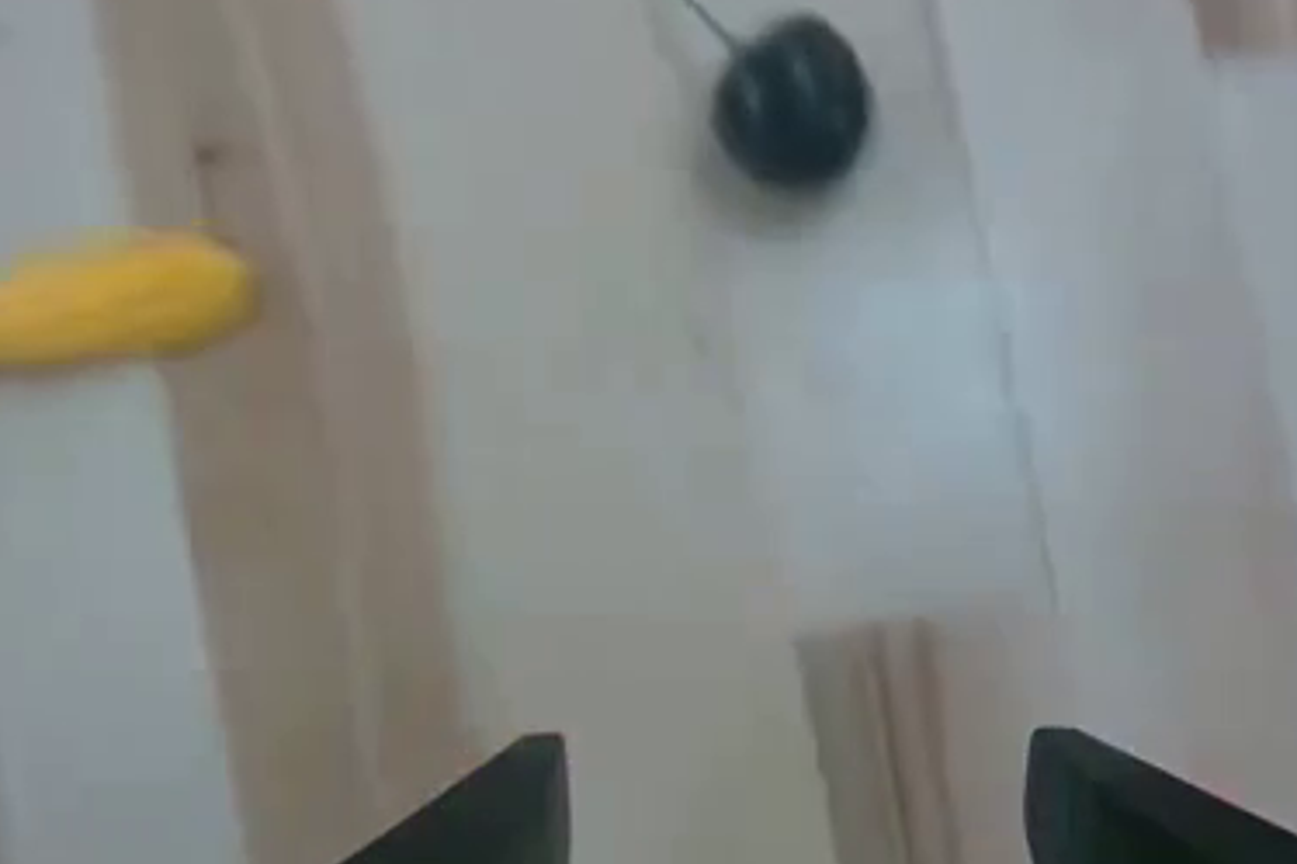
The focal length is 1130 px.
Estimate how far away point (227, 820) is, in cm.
17.6
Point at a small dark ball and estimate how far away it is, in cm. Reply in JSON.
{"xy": [795, 98], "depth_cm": 16.5}
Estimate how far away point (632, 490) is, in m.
0.181
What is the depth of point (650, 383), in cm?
18.2
